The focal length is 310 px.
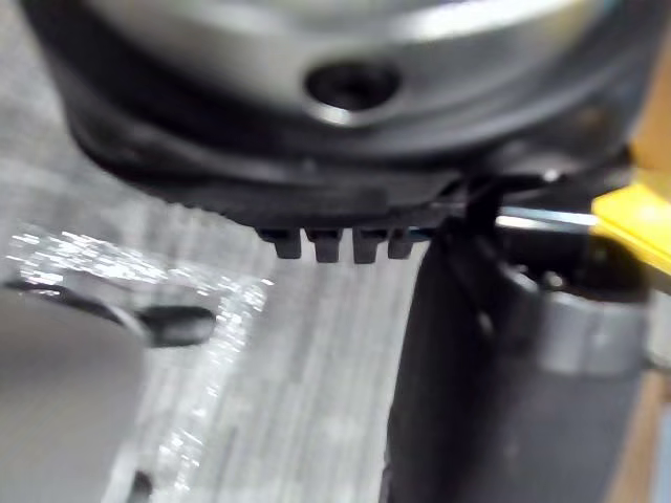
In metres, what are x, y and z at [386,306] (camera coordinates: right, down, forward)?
(0.090, 0.086, 0.789)

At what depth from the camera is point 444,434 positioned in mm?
60

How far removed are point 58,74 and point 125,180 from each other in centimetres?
1.7

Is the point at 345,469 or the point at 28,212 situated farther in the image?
the point at 345,469

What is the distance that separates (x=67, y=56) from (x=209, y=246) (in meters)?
0.63

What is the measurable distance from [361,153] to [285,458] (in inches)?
31.09

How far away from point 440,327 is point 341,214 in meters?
0.03

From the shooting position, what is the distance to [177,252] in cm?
59.7

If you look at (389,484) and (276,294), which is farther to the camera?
(276,294)

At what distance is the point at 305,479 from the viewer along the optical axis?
71.6 cm

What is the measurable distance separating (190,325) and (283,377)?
23.6 centimetres

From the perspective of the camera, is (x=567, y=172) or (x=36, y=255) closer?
(x=567, y=172)

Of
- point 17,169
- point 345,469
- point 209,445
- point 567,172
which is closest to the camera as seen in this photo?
point 567,172

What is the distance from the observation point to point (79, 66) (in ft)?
0.14

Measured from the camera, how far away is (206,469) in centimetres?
62.9

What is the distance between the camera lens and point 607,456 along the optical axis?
5.0 cm

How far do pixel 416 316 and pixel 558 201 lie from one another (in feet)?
0.12

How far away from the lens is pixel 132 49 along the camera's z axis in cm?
4.1

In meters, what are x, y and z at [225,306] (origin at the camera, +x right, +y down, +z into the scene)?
(-0.254, 0.069, 0.639)

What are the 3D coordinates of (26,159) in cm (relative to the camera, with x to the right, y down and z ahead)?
(-54.3, -19.1, 51.3)

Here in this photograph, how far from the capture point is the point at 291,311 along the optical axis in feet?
2.28

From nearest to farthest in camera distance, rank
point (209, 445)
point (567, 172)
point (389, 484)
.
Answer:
point (567, 172), point (389, 484), point (209, 445)

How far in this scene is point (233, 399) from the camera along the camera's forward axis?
648mm
